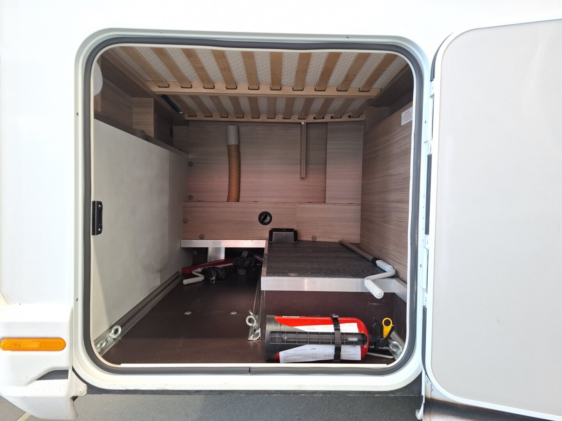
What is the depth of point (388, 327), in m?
0.999
